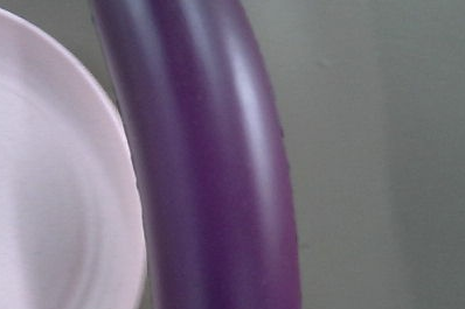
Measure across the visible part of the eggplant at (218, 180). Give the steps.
Physical size ≈ 2.7 cm
Opposite edges: (140, 196), (287, 168)
Size in the image = √((287 − 140)² + (196 − 168)²) = 150 px
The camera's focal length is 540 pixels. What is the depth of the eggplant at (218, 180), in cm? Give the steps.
Distance from the camera = focal length × physical size / size in the image = 540 × 2.7 / 150 = 9.7 cm
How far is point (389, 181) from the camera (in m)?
0.28
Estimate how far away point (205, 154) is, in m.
0.09
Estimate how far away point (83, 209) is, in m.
0.28
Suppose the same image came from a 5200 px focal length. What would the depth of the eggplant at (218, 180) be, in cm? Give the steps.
Distance from the camera = focal length × physical size / size in the image = 5200 × 2.7 / 150 = 93.6 cm
